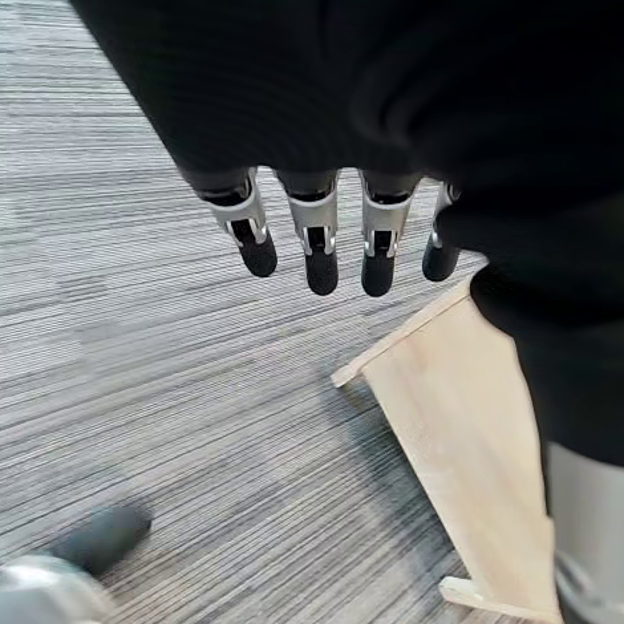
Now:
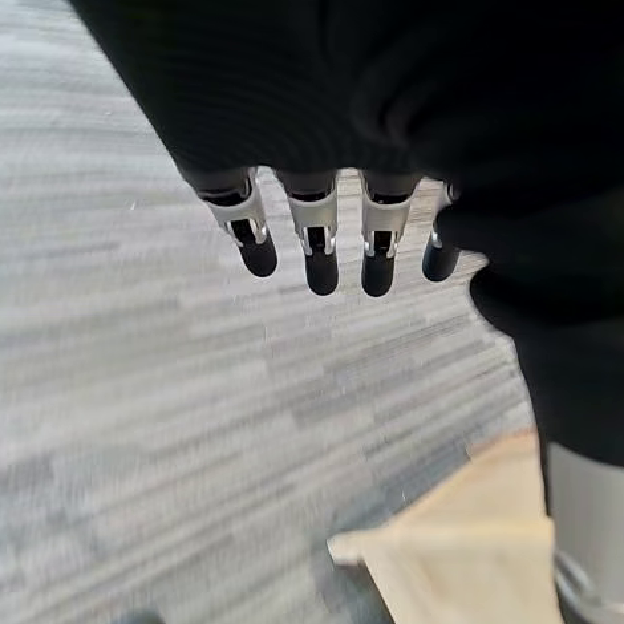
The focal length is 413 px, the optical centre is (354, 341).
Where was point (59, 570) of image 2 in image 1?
[109, 345]
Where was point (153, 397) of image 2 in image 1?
[176, 232]
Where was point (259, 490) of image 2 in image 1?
[267, 314]
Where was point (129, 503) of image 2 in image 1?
[162, 307]
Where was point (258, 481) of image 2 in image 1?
[266, 307]
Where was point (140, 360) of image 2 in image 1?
[163, 201]
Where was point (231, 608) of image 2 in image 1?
[247, 393]
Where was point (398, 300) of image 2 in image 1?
hidden
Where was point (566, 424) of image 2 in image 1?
on the gripper
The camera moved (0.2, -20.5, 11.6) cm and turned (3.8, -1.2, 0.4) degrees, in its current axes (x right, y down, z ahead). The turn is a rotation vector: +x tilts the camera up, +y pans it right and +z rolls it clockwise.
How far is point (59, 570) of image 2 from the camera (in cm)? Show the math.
In image 1: (109, 345)
Lens distortion: small
With the camera's turn undone = (109, 345) rotated by (-3.8, 1.2, -0.4) degrees = (120, 374)
Parallax in y = 374 - 570 = -196 px
Pixels from centre = 374 - 341 = 33 px
Depth = (focal length · move down - pixels from centre · move ahead) / parallax = (413 · (-20.5) - 33 · 11.6) / (-196) = (-8466.5 - 382.8) / (-196) = -8849.3 / (-196) = 45.1 cm
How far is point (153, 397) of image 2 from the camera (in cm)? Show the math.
In image 1: (176, 232)
Lens distortion: small
With the camera's turn undone = (176, 232) rotated by (-3.8, 1.2, -0.4) degrees = (188, 263)
Parallax in y = 263 - 397 = -134 px
Pixels from centre = 263 - 341 = -78 px
Depth = (focal length · move down - pixels from centre · move ahead) / parallax = (413 · (-20.5) - (-78) · 11.6) / (-134) = (-8466.5 - (-904.8)) / (-134) = -7561.7 / (-134) = 56.4 cm
